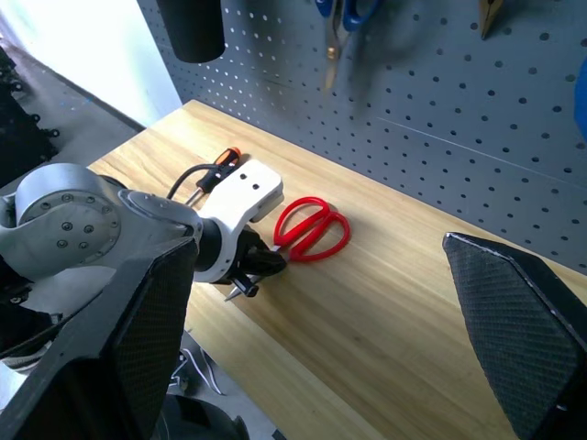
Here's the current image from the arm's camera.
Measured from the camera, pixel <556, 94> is 27.9 cm away.
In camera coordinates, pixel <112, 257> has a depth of 24.6 cm.
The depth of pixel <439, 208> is 47.1 cm.
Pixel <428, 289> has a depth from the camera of 37.5 cm.
